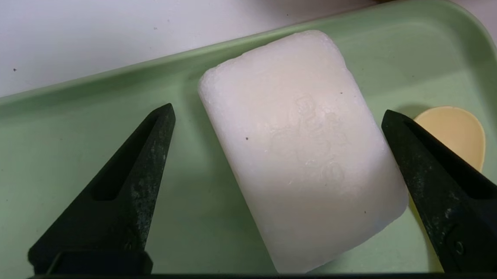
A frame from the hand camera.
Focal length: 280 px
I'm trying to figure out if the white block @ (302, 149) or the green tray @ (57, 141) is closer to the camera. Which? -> The white block sits closer.
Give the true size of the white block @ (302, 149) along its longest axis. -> 8.2 centimeters, roughly.
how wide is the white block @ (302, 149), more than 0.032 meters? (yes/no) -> Yes
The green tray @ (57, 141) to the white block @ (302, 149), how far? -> approx 10.6 centimeters
